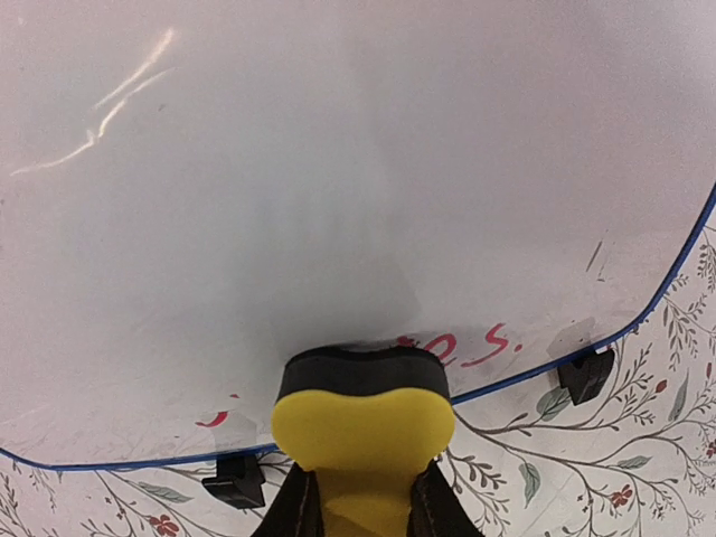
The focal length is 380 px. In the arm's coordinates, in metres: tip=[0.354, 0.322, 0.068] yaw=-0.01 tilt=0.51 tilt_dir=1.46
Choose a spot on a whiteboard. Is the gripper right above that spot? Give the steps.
Whiteboard: pixel (244, 185)
Spot straight below the gripper: (365, 462)
Error right in the picture ≈ -0.020 m
Error up in the picture ≈ 0.063 m
Picture right, in the arm's axes = (cos(yaw), sin(yaw)) = (cos(-0.01), sin(-0.01)) = (1.000, -0.010)
Picture up, in the arm's axes = (-sin(yaw), cos(yaw)) = (0.010, 1.000)
Move = error right · picture right + error up · picture up = -0.020 · (1.000, -0.010) + 0.063 · (0.010, 1.000) = (-0.019, 0.063) m
New position = tip + move = (0.354, 0.322) + (-0.019, 0.063) = (0.335, 0.385) m
Length of the move = √((-0.019)² + 0.063²) = 0.066 m
Lined up (within 0.02 m)? 0.066 ≥ 0.02, so no
